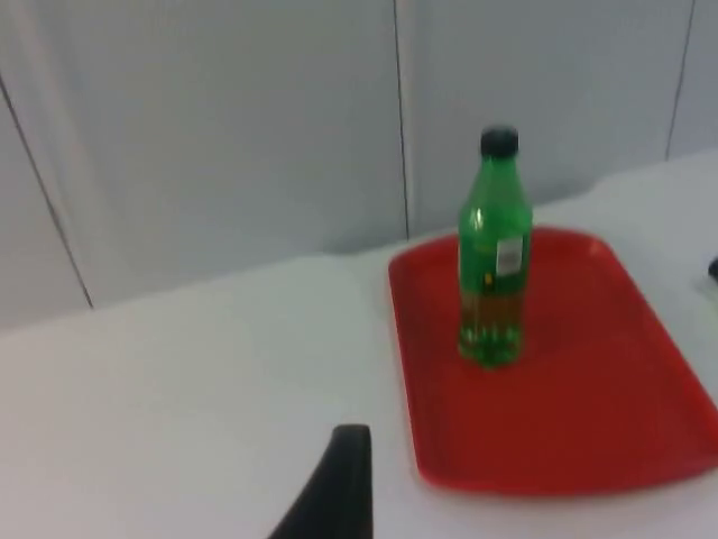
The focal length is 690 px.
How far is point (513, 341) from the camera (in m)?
0.645
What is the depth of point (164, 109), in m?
0.692
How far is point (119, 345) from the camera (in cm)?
73.0
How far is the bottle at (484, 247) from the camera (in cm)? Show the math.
Real size ≈ 5.8 cm
Edge pixels: (459, 247), (528, 247)
Apparent size = 528 − 459 = 69 px
Depth = focal length × real size / apparent size = 690 × 5.8 / 69 = 58.0 cm
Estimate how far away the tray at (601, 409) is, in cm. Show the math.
Real size ≈ 25.7 cm
Edge pixels: (405, 382), (673, 343)
Apparent size = √((673 − 405)² + (382 − 343)²) = 271 px
Depth = focal length × real size / apparent size = 690 × 25.7 / 271 = 65.4 cm
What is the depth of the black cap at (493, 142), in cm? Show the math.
Real size ≈ 2.9 cm
Edge pixels: (480, 142), (517, 142)
Apparent size = 517 − 480 = 37 px
Depth = focal length × real size / apparent size = 690 × 2.9 / 37 = 54.1 cm
